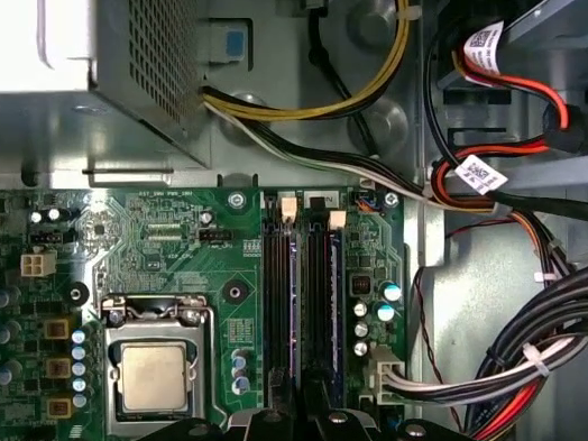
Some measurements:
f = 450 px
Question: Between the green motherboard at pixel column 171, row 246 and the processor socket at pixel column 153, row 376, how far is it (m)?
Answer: That's roughly 0.060 m.

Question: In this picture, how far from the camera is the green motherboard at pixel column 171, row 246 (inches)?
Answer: Approximately 8.1 in.

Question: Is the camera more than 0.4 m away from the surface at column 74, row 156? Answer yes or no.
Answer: no

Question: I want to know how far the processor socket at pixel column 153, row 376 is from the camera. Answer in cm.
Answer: It's roughly 20.2 cm from the lens.

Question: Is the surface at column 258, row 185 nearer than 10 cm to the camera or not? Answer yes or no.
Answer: no

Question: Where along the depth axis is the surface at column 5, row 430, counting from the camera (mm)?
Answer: Its depth is about 203 mm.

